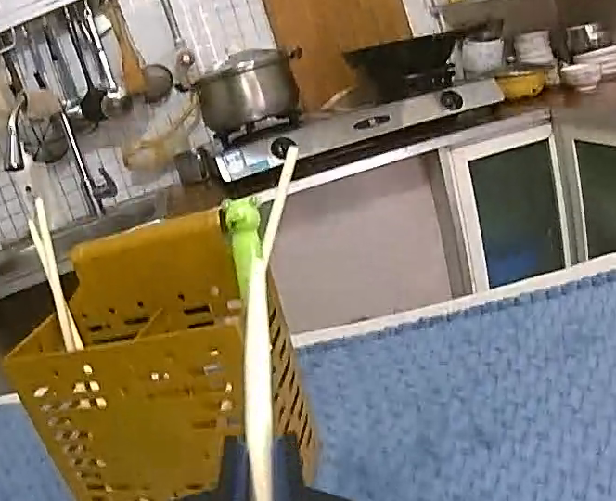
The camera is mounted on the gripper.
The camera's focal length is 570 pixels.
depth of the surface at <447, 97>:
1.3 meters
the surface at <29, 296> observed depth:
1.2 meters
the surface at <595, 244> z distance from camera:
1.3 meters
